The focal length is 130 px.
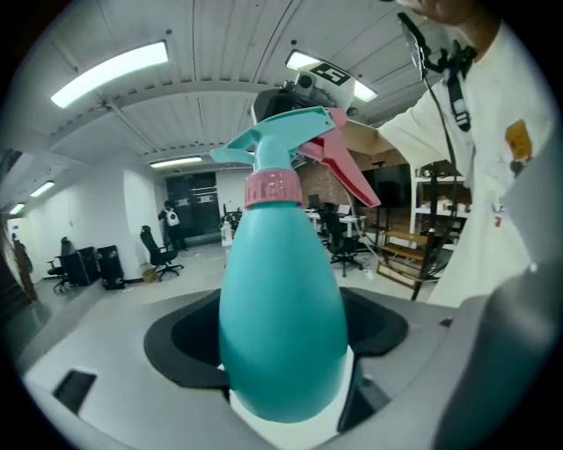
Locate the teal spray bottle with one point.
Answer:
[282,299]

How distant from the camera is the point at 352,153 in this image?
2973 millimetres

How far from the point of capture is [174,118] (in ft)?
5.195
